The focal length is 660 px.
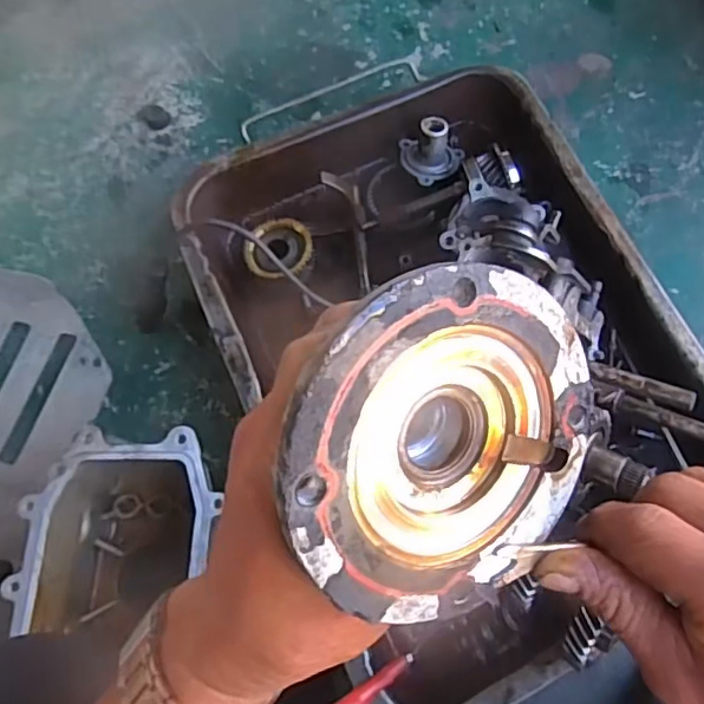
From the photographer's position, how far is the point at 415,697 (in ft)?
2.095

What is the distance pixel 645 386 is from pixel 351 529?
399mm

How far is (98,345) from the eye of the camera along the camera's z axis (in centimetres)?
81.1

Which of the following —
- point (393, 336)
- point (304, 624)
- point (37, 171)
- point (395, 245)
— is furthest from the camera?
point (37, 171)

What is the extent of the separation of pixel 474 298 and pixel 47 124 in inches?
36.08

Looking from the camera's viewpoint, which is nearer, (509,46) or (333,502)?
(333,502)

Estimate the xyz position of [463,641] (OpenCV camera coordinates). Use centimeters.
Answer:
(11.4, 28.0, 65.2)

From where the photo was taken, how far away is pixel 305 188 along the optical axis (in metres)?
0.845

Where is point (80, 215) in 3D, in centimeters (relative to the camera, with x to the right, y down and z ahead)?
(-32.7, -17.7, 91.2)

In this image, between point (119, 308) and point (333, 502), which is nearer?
point (333, 502)

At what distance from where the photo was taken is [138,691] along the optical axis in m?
0.246

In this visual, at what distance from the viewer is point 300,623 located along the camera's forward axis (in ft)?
0.724

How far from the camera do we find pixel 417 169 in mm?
812

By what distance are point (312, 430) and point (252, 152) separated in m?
0.656

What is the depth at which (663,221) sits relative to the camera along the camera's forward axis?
779 mm

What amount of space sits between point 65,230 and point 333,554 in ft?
2.685

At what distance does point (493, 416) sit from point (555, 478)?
0.118 feet

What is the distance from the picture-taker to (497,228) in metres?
0.493

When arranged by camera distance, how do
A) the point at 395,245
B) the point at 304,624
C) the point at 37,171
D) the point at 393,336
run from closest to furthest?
the point at 393,336, the point at 304,624, the point at 395,245, the point at 37,171

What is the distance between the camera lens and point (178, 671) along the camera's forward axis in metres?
0.242

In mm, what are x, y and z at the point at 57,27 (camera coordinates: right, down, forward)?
(-397, -459, 1002)

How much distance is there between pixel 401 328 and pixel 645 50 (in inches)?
34.44

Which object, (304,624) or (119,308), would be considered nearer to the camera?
(304,624)
